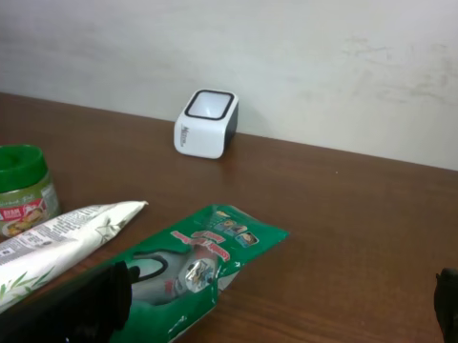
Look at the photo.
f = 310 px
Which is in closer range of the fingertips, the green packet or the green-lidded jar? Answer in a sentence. Closer one's the green packet.
